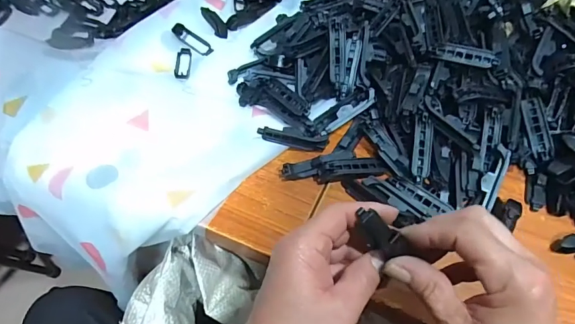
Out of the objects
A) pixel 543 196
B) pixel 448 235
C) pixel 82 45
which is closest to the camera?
pixel 448 235

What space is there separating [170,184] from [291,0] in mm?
311

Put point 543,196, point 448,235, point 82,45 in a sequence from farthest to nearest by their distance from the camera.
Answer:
1. point 82,45
2. point 543,196
3. point 448,235

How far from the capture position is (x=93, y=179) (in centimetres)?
41.8

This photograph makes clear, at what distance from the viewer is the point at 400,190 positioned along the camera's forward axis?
396 mm

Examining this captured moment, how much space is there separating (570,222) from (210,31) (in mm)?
462

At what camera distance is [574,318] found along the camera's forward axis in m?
0.334

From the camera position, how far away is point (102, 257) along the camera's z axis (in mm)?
425

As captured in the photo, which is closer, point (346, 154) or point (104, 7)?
point (346, 154)

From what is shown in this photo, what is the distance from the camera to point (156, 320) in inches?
15.57

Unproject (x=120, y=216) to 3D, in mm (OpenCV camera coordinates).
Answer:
(-167, 55, 404)

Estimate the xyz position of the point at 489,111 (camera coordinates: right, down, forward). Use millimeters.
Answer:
(206, -51, 410)

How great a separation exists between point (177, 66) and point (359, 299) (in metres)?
0.362

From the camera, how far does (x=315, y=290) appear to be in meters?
0.244

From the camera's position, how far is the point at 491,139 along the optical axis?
0.405 m

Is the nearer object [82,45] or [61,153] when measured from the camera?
[61,153]

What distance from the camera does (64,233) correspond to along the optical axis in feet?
1.437

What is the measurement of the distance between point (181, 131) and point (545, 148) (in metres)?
0.376

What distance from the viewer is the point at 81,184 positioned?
16.42 inches

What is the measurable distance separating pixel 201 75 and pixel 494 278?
385 millimetres

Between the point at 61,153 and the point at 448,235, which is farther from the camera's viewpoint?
the point at 61,153

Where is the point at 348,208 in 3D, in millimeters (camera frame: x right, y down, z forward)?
(42, 32, 276)

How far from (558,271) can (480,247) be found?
192mm
